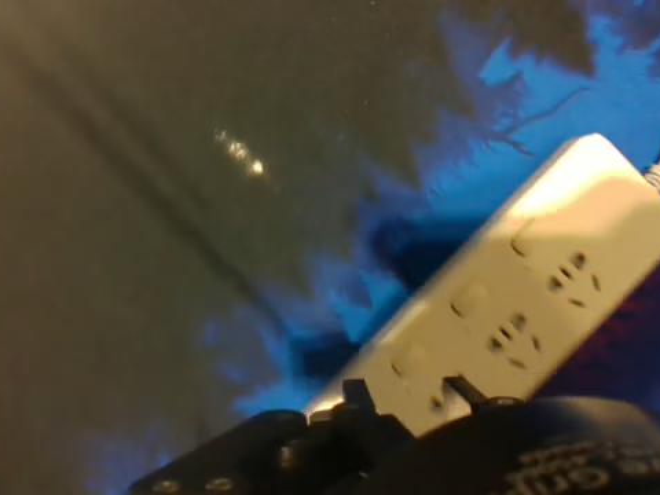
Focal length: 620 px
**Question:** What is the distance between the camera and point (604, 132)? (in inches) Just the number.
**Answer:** 13.5

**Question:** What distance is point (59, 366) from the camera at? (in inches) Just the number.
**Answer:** 13.0

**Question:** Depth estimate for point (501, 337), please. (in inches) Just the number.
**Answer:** 12.4

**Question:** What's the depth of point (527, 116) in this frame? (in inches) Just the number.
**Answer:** 13.3

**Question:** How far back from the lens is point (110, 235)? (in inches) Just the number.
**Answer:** 12.9

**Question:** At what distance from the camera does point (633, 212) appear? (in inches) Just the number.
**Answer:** 12.5

